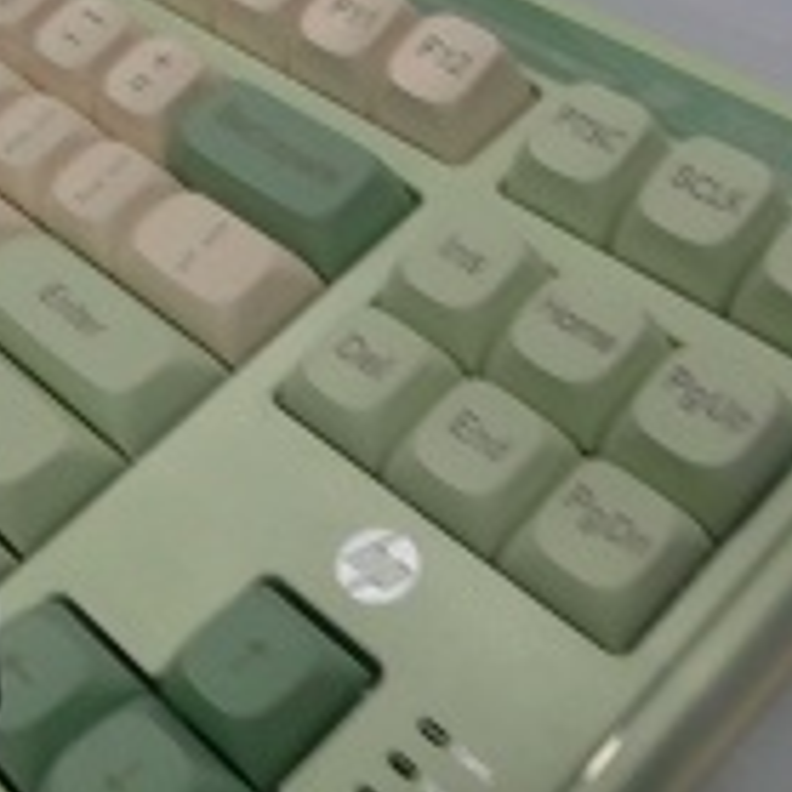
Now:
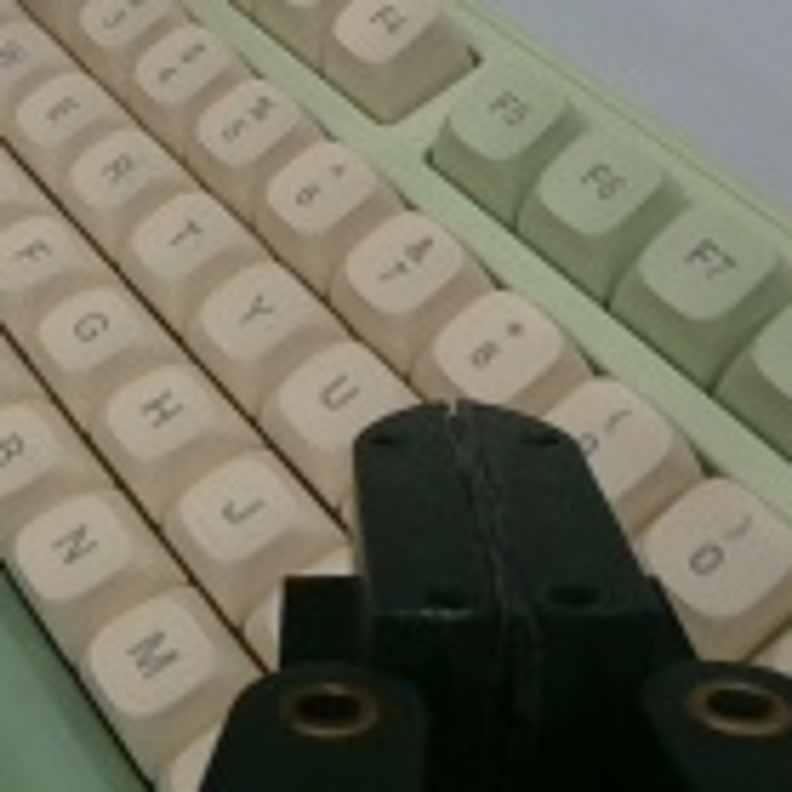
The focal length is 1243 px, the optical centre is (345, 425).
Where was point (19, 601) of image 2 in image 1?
out of view
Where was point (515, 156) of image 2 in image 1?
out of view
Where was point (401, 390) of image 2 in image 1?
out of view
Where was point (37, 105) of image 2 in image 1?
out of view
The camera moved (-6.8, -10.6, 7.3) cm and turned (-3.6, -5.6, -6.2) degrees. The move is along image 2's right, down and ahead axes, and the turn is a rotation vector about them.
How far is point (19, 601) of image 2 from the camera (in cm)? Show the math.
In image 1: out of view, so can't triangulate
Depth ~ 15.7 cm
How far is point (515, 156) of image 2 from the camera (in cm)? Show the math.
In image 1: out of view, so can't triangulate
Depth ~ 17.1 cm
